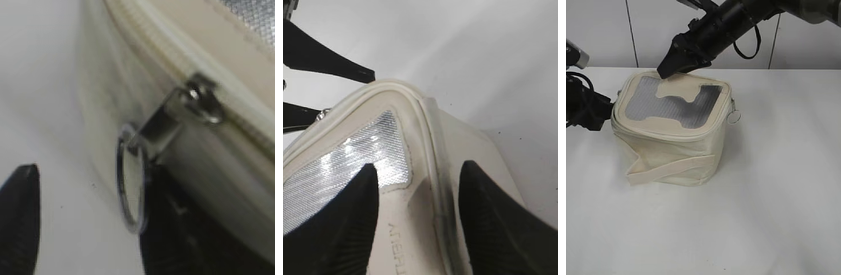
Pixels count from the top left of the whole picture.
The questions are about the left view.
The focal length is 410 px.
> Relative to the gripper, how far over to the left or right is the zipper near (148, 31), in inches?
0.5 to the right
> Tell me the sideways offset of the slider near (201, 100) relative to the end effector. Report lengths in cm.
2.3 to the right
